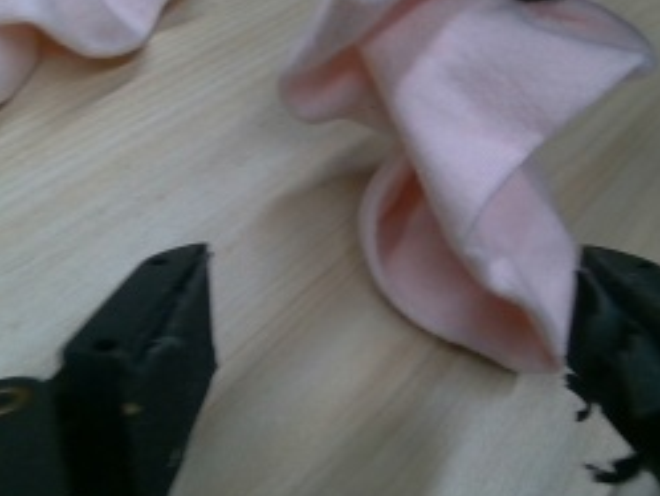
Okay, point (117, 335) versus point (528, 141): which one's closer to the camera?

Point (117, 335).

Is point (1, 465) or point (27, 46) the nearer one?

Point (1, 465).

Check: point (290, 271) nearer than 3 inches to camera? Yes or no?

No.

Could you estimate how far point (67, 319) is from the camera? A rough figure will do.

Roughly 5 inches.

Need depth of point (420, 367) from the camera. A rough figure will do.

Roughly 5 inches.

